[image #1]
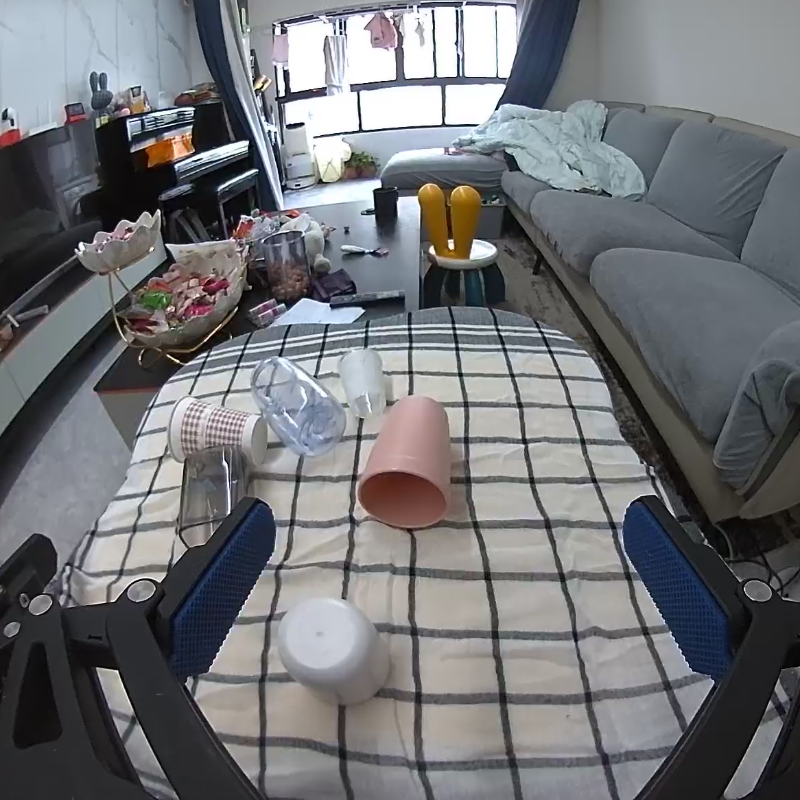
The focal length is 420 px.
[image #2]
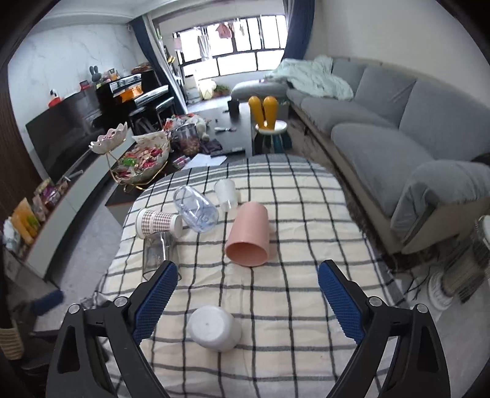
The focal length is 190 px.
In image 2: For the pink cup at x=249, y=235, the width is 0.067 metres.
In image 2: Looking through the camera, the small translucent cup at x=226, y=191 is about 0.419 metres away.
